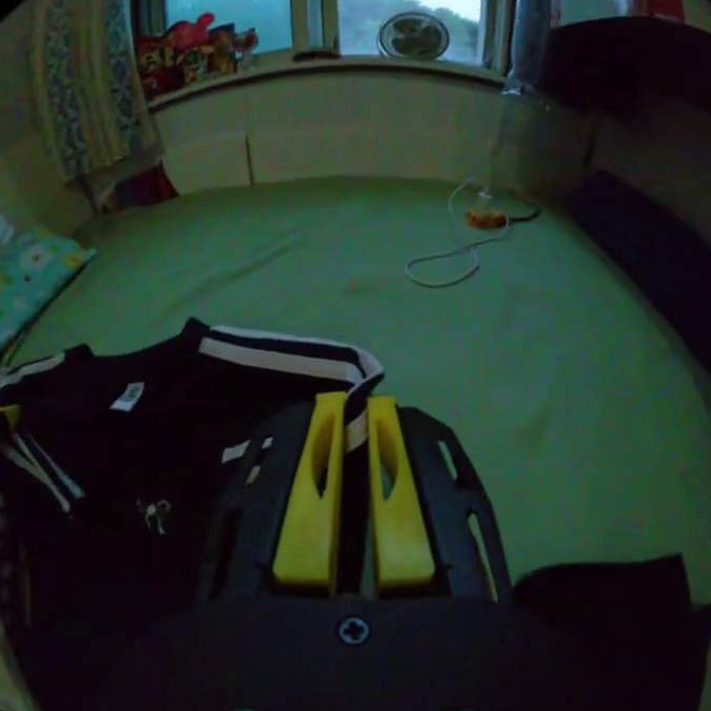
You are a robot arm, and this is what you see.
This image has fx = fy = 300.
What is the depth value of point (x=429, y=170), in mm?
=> 1048 mm.
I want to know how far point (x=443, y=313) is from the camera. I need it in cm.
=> 50.1 cm.
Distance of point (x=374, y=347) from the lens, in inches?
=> 17.7 in.
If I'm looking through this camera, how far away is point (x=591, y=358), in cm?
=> 42.2 cm.
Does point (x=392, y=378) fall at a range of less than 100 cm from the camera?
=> Yes.
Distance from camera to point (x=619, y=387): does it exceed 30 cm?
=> Yes.
